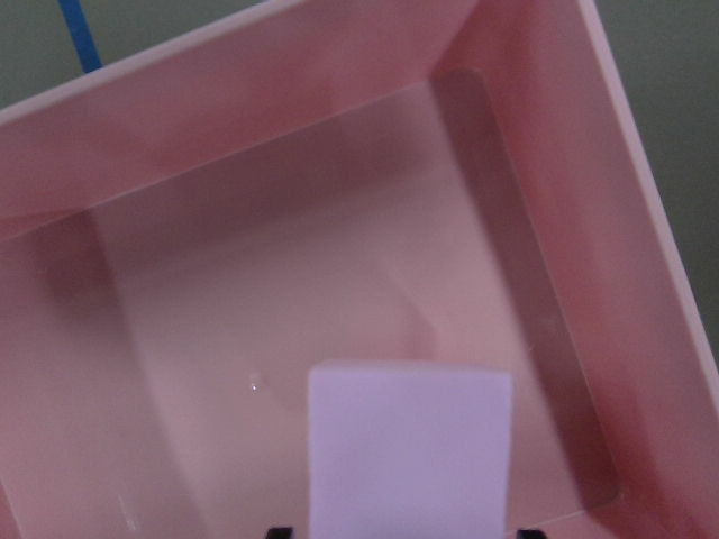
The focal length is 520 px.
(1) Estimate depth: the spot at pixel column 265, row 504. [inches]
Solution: ~10.2 in
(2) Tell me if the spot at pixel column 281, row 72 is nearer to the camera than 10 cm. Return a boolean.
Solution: false
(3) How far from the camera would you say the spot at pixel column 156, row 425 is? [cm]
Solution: ~26.3 cm
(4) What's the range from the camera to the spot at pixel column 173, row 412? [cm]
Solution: ~26.2 cm
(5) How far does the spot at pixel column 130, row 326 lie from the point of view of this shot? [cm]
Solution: ~26.2 cm
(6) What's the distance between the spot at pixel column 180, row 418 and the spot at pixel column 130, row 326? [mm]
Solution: ~53 mm
